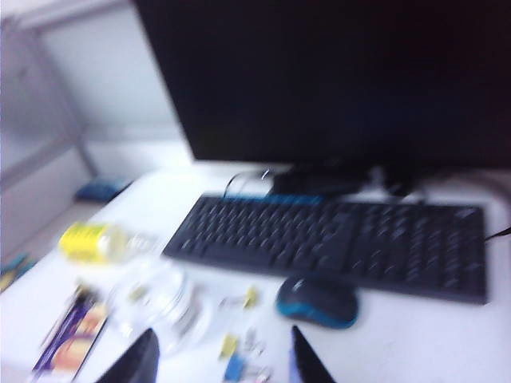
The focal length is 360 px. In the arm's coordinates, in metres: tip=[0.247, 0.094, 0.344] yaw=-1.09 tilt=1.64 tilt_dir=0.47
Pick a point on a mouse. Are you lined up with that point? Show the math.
Mouse: at (322, 301)
Going straight down, the gripper lands: below the image
Offset right in the image ≈ 0.021 m
Offset up in the image ≈ 0.234 m
Image right, in the arm's axes = (cos(yaw), sin(yaw)) = (cos(-1.09), sin(-1.09)) = (0.462, -0.887)
Image up, in the arm's axes = (-sin(yaw), cos(yaw)) = (0.887, 0.462)
Move = offset right · image right + offset up · image up = 0.021 · (0.462, -0.887) + 0.234 · (0.887, 0.462) = (0.217, 0.089) m
Goal = tip + move = (0.247, 0.094) + (0.217, 0.089) = (0.464, 0.183) m
Length of the move = √(0.217² + 0.089²) = 0.235 m
Lined up (within 0.02 m)? 0.235 ≥ 0.02, so no
